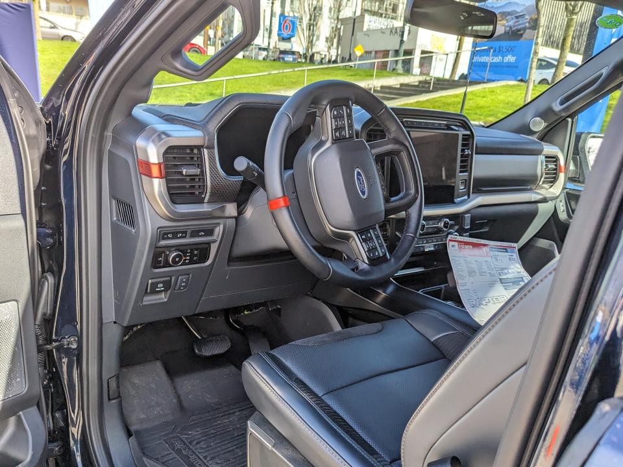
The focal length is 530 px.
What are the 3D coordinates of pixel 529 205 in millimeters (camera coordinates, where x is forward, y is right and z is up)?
(2820, 1155, 146)

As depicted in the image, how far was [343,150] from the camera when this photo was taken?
5.56 feet

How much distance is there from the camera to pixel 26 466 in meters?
1.42

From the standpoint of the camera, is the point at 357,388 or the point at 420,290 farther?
the point at 420,290

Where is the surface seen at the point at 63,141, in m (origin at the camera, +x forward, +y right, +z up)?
(1.56, -0.73, 0.27)

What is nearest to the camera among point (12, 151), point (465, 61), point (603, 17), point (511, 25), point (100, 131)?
point (12, 151)

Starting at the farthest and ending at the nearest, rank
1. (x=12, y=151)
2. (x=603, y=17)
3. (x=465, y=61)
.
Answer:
(x=465, y=61) > (x=603, y=17) > (x=12, y=151)

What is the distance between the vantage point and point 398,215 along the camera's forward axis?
2.21m

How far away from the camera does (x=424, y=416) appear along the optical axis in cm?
93

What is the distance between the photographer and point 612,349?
0.56 meters

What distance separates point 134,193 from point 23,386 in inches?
24.1

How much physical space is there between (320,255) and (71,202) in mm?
755

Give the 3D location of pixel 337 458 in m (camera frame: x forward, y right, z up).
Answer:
(1.09, 0.05, -0.46)

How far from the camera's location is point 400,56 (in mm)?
9852

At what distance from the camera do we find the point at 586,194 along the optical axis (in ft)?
1.89

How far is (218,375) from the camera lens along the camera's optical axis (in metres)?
2.26

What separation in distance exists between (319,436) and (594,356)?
72 cm

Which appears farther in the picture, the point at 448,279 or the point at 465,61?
the point at 465,61

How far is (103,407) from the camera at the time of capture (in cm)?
175

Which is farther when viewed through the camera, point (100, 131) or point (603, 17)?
point (603, 17)

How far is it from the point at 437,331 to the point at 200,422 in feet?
3.20

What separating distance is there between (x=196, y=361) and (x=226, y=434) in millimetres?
409

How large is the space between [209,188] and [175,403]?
919mm
